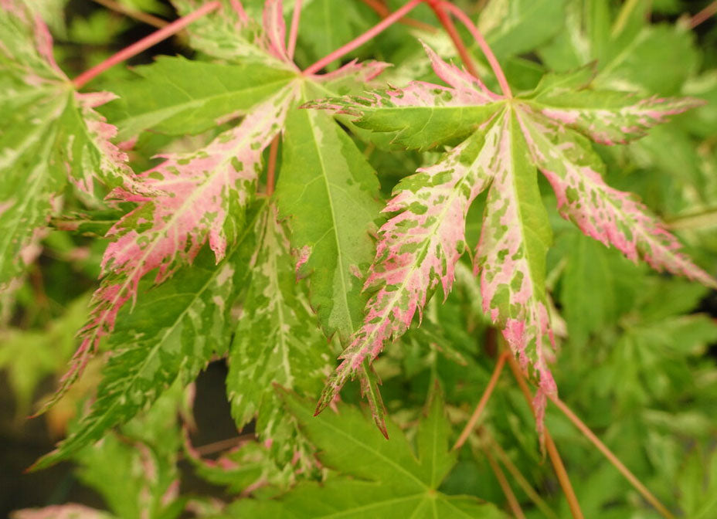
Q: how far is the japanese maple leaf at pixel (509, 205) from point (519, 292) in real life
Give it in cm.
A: 1.3 cm
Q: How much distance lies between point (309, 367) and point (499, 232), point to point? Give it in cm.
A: 3.4 cm
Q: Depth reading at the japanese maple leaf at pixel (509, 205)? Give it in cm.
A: 9.5 cm
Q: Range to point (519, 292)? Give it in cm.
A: 9.0 cm
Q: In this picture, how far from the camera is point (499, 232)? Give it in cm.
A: 9.4 cm
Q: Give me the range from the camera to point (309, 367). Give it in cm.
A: 9.7 cm
